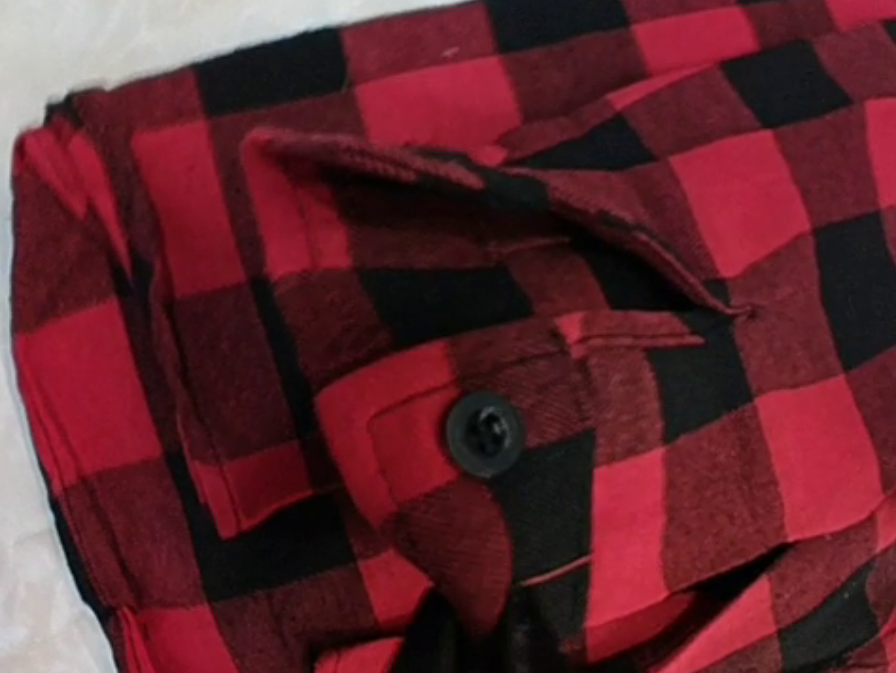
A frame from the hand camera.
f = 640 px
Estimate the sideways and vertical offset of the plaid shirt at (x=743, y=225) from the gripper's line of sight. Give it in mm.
67 millimeters right, 35 millimeters up
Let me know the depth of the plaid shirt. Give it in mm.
153 millimeters
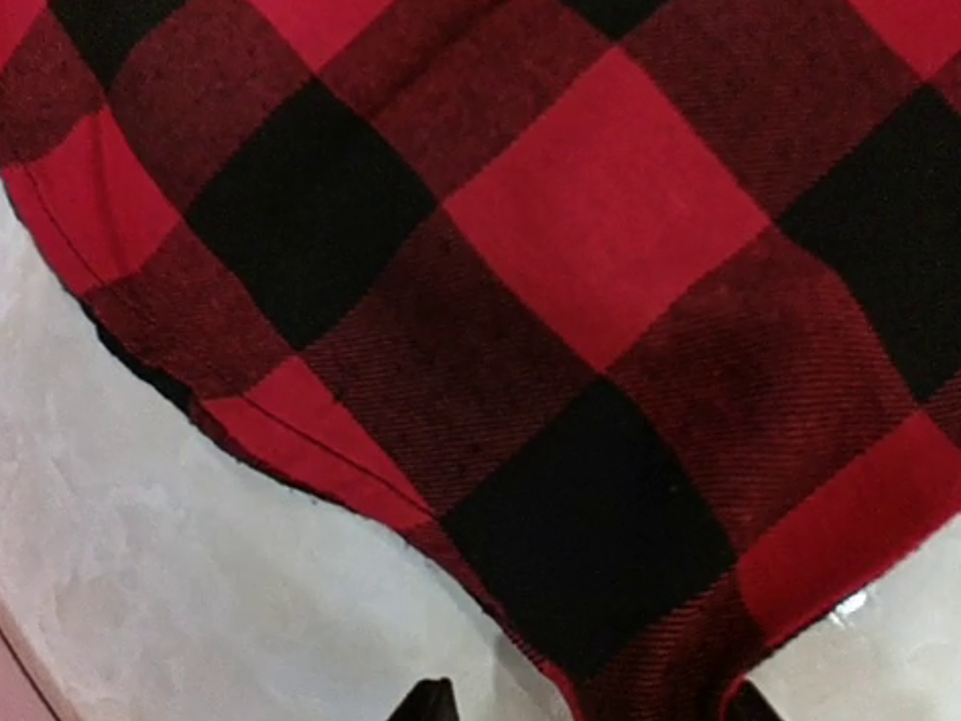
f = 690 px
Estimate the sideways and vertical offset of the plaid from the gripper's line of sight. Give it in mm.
9 millimeters right, 58 millimeters up
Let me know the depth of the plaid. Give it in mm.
110 millimeters
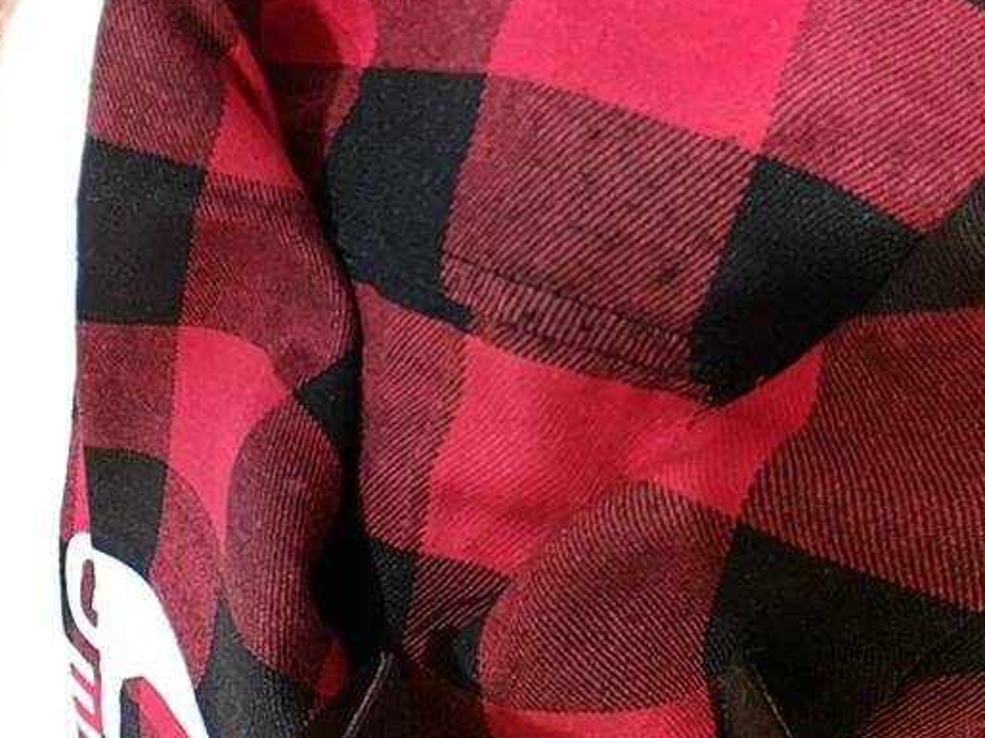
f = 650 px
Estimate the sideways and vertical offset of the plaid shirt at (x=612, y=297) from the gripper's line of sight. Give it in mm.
6 millimeters right, 57 millimeters up
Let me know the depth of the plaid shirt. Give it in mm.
87 millimeters
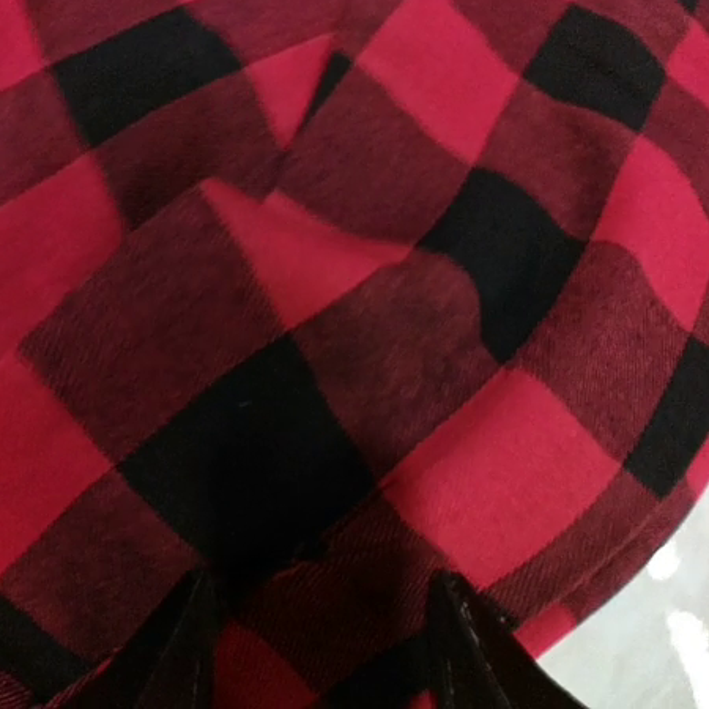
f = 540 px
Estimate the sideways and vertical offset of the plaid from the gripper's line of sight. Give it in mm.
0 millimeters left, 53 millimeters up
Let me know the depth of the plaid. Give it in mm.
100 millimeters
